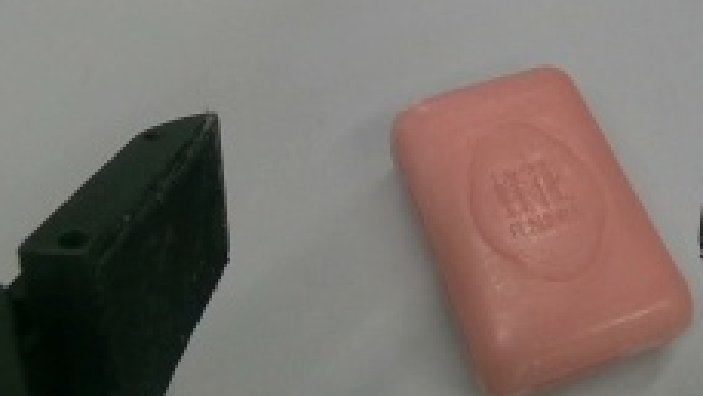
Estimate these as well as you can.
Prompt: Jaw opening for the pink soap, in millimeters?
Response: 51

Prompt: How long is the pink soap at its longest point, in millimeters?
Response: 75

